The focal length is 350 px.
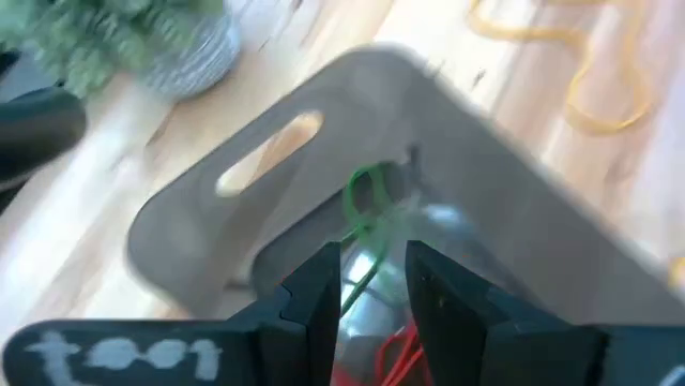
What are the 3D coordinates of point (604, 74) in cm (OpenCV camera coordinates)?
(14.9, -7.0, 19.7)

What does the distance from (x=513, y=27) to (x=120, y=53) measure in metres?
0.241

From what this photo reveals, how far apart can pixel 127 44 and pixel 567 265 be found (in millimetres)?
260

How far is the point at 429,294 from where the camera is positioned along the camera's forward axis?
0.084 metres

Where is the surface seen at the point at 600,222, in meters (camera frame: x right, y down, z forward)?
(0.127, 0.013, 0.170)

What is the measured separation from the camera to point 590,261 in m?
0.165

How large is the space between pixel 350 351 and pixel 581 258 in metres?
0.123

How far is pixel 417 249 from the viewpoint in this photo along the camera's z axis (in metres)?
0.098

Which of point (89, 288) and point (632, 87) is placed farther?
point (89, 288)

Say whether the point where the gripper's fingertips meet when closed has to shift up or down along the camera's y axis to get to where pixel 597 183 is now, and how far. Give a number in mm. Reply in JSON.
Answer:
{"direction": "up", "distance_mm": 26}

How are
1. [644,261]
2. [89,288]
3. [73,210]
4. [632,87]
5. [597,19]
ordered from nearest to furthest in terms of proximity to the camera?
1. [644,261]
2. [632,87]
3. [597,19]
4. [89,288]
5. [73,210]

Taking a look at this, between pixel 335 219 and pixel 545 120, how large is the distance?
133mm

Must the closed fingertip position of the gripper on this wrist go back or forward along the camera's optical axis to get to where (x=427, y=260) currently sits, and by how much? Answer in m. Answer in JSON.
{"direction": "back", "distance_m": 0.020}

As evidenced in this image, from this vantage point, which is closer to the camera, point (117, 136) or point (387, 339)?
point (387, 339)

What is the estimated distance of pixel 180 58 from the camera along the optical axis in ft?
0.745

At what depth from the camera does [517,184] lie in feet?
0.615

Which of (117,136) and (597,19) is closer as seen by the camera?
(597,19)

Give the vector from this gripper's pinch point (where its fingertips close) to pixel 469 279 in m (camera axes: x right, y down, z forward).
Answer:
(0.018, 0.000, -0.032)

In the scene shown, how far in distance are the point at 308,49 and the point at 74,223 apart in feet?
0.733

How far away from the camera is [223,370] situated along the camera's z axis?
1.42 inches

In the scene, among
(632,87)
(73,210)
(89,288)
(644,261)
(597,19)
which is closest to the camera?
(644,261)

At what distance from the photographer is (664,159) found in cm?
17.3

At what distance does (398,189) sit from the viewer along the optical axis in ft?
0.666

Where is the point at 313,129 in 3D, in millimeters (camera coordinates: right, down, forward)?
(-21, -46, 235)

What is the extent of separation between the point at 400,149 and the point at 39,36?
0.693ft

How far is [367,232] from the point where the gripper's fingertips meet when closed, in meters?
0.088

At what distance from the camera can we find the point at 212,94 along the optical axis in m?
0.274
